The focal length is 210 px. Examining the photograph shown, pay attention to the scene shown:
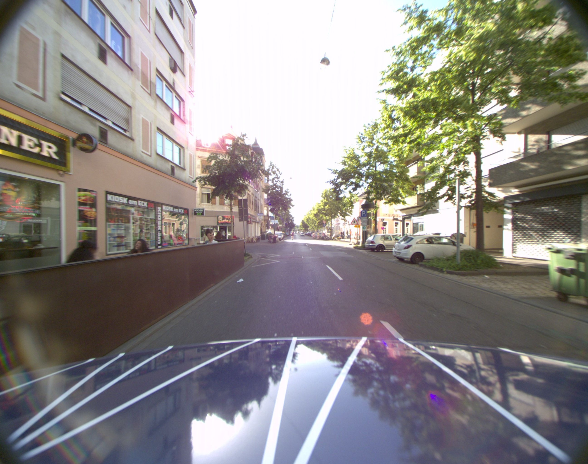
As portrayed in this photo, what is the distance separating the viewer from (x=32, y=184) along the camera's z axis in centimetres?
530

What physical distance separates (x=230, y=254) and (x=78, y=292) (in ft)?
18.0

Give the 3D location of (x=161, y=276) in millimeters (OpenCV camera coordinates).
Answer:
(-2430, 775, 3750)

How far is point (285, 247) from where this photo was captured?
22124 millimetres

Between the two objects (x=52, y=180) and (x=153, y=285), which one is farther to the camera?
(x=52, y=180)

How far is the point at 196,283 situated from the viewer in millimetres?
5072

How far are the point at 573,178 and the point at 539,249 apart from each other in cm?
351

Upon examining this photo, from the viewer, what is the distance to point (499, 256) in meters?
14.2

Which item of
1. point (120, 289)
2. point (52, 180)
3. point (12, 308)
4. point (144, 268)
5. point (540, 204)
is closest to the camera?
point (12, 308)

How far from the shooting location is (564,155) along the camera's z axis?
332 inches

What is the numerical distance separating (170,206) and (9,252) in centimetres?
582

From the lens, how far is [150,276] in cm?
344

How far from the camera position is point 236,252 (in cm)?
842

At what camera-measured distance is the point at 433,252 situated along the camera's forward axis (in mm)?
10102

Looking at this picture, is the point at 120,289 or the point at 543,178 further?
the point at 543,178

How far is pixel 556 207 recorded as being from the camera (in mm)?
9722

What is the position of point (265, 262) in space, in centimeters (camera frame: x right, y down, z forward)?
(-177, 163, 1213)

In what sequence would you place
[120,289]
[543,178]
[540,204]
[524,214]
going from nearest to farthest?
[120,289] → [543,178] → [540,204] → [524,214]

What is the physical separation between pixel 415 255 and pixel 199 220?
24.1m

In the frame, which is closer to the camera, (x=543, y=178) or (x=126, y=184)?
(x=126, y=184)

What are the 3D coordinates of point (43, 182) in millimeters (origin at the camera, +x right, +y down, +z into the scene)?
(-6720, -1384, 5511)

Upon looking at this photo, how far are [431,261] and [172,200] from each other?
45.4ft

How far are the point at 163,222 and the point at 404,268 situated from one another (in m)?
12.3
